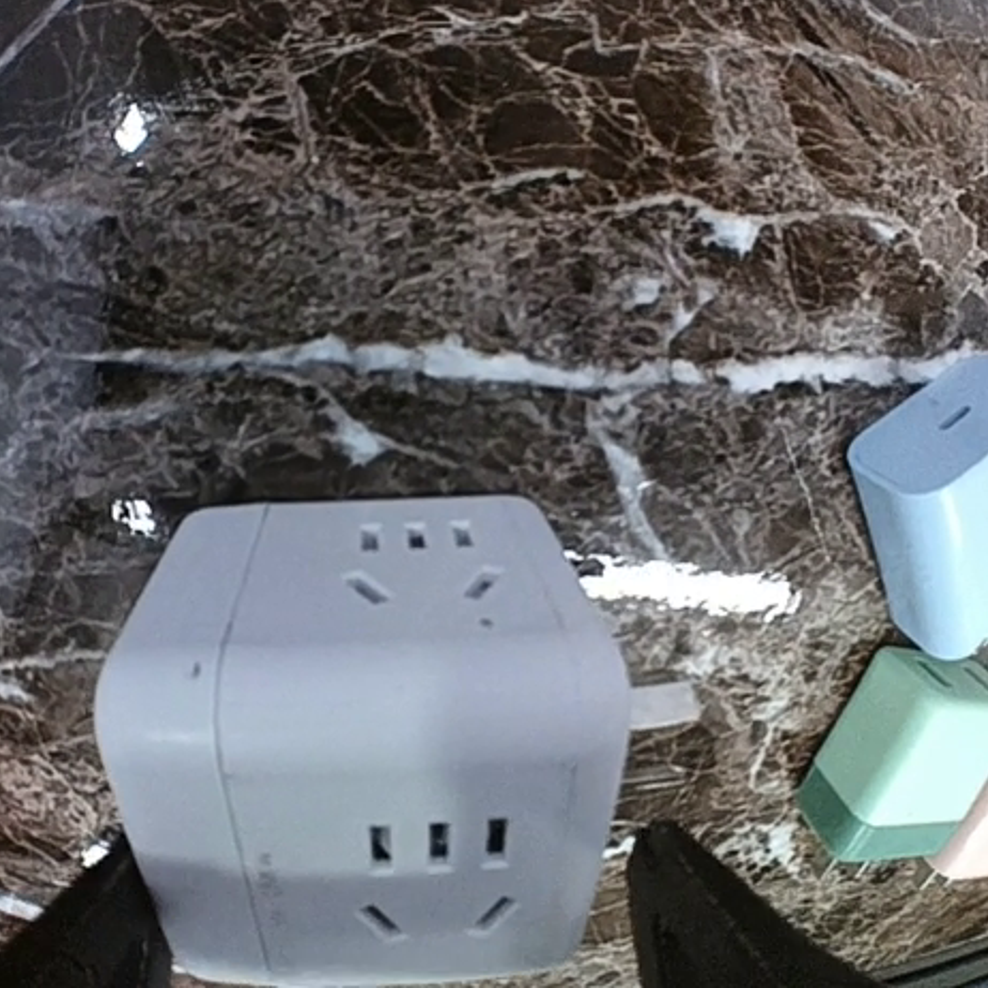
> Looking from the bottom of the picture upward, is the white socket block @ x=364, y=698 seen later than the marble?
no
> Which direction, right or left in the image, do you nudge the white socket block @ x=364, y=698 to move it nearer the marble?
left
> For someone facing the camera, would it be right to tell them the marble is on their left compared to the white socket block @ x=364, y=698?
no
> Applying a synthetic depth-of-field filter focused right near the lens, which would lose less detail, the marble or the white socket block @ x=364, y=698?
the white socket block
